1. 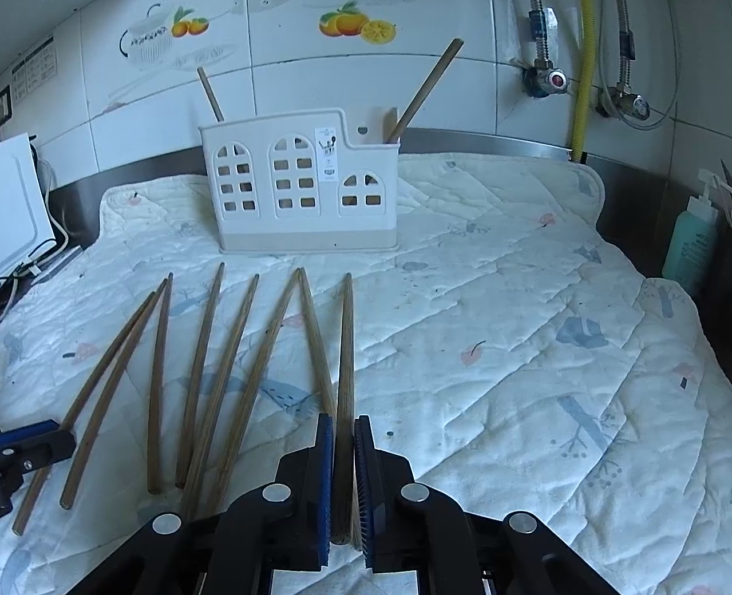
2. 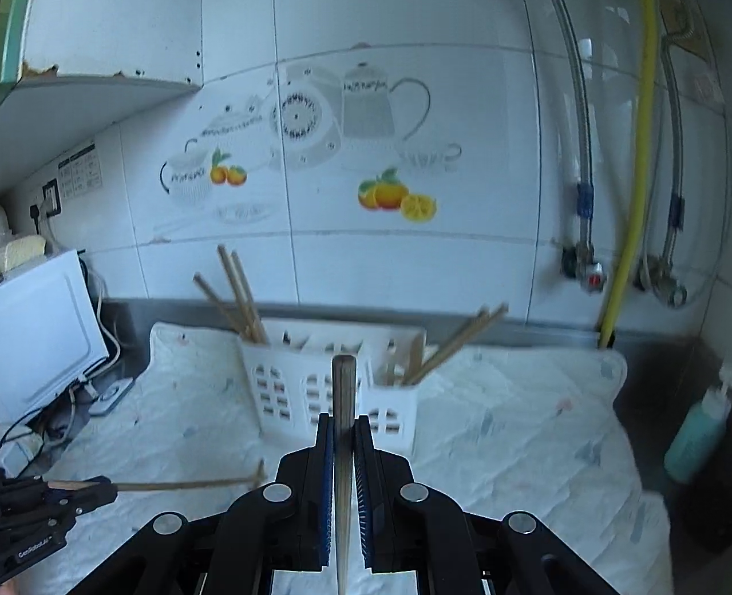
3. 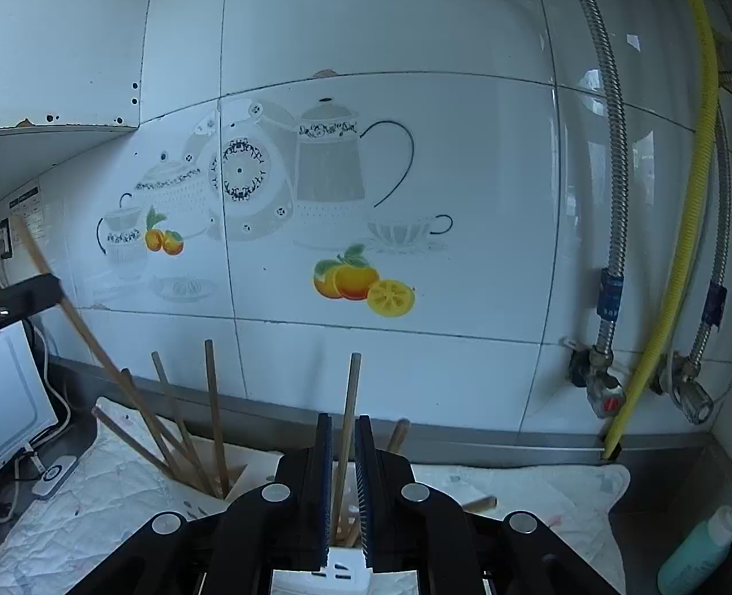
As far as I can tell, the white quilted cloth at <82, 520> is 10.9 in from the camera.
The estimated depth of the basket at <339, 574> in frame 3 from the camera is 9.3 in.
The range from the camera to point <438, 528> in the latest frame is 2.4 in.
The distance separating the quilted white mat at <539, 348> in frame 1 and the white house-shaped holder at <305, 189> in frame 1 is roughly 9.6 in.
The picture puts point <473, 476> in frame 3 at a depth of 13.2 in.
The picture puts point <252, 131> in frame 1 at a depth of 11.4 in.
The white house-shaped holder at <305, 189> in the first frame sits 12.6 in from the camera.
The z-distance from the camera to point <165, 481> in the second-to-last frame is 12.8 in.
